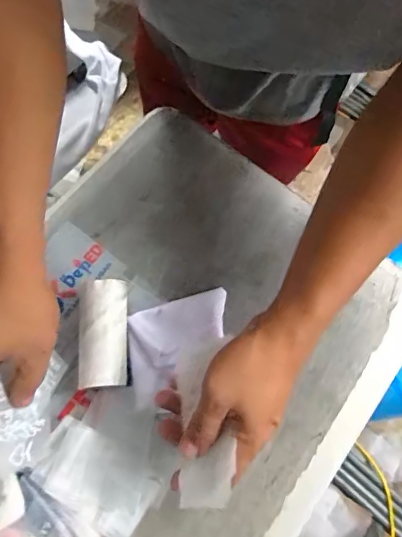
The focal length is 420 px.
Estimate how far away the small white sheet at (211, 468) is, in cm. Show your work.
Opposite edges: (222, 433), (222, 508)
Physical size ≈ 5.8 cm
Size in pixels = 508 - 433 = 75 px
Distance from the camera = focal length · physical size / size in pixels = 420 · 5.8 / 75 = 32.5 cm
